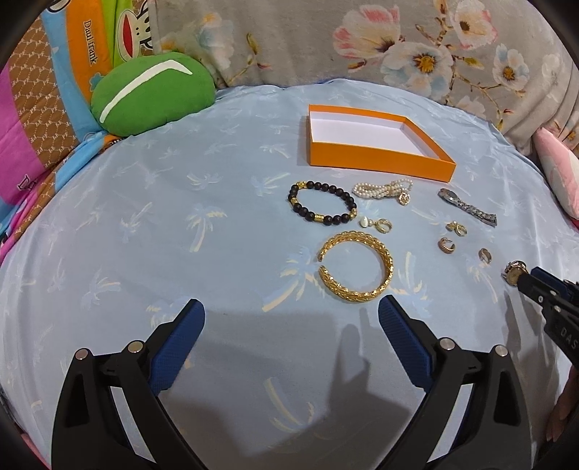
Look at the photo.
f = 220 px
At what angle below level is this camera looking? Around 47 deg
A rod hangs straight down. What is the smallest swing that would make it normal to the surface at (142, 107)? Around 63 deg
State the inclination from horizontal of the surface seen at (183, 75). Around 50 deg
